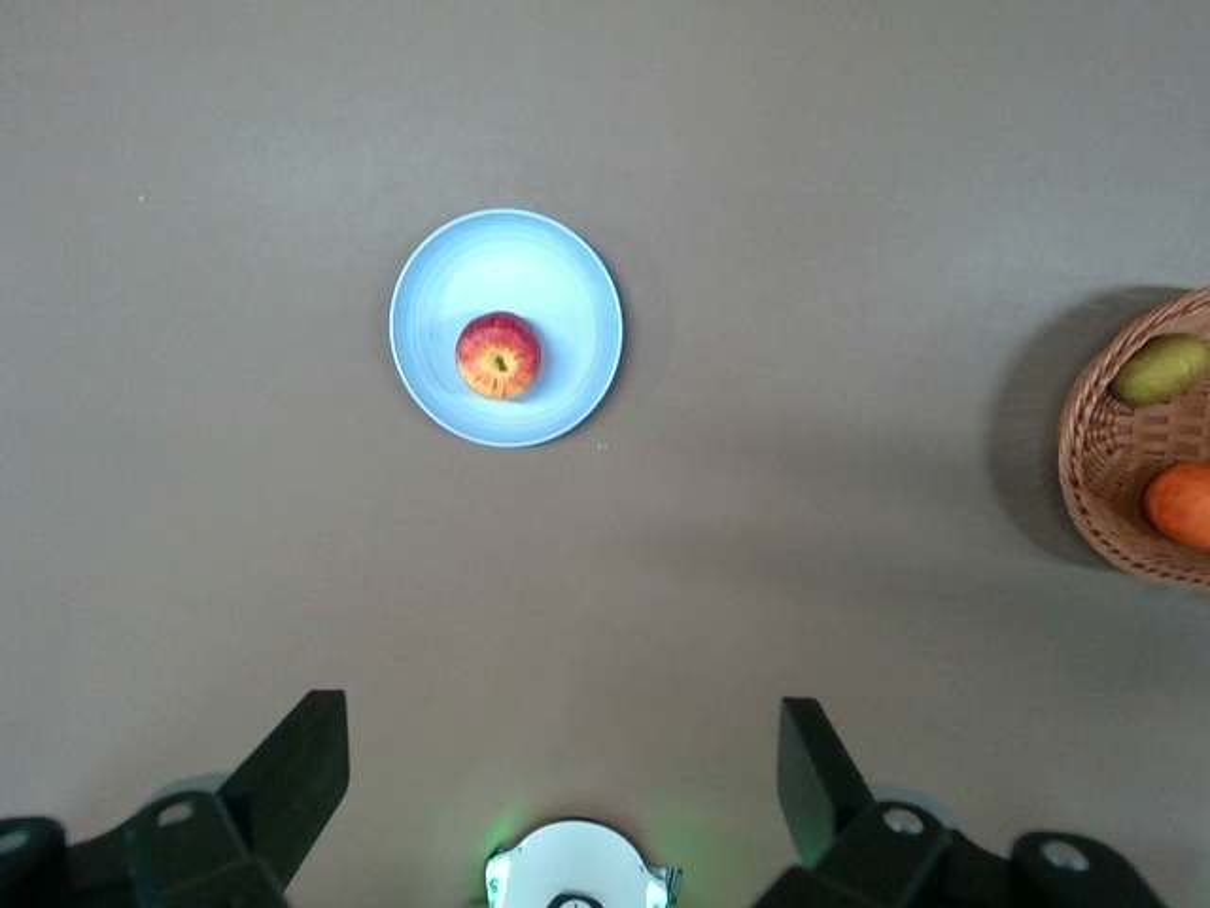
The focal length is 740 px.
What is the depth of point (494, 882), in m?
0.731
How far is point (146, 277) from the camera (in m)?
0.650
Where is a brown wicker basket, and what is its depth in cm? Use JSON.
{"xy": [1116, 445], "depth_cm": 62.1}
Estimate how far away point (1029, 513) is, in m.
0.662
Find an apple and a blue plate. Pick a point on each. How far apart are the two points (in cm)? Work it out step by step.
Apple: at (498, 354), depth ≈ 58.9 cm
Blue plate: at (511, 260), depth ≈ 62.8 cm
Gap across the image ≈ 8.7 cm
Depth gap = 62.8 − 58.9 = 3.9 cm
Total distance = √(gap across the image² + depth gap²) = √(8.7² + 3.9²) = 9.5 cm
